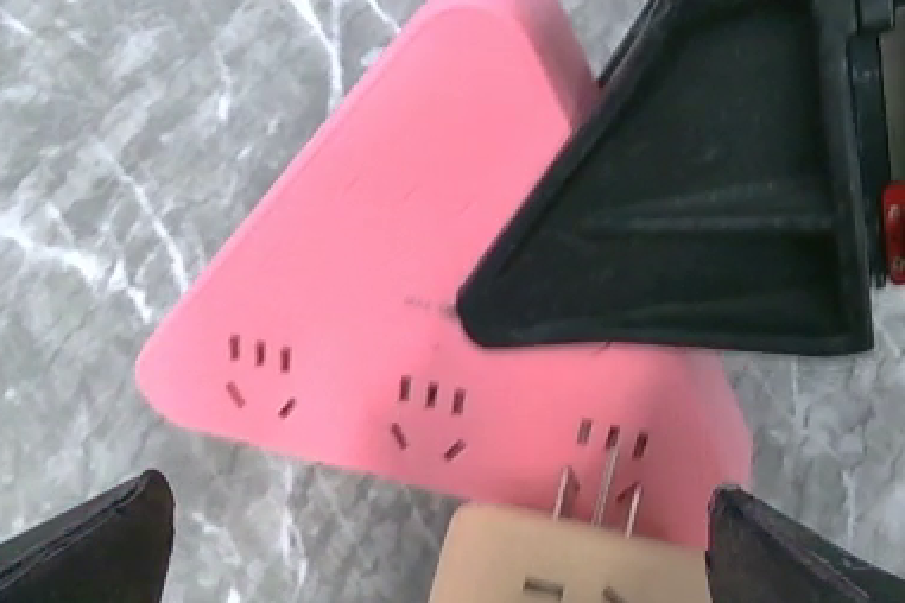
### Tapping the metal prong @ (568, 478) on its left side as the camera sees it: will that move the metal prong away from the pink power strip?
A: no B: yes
B

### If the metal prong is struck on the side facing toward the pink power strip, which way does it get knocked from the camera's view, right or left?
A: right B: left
A

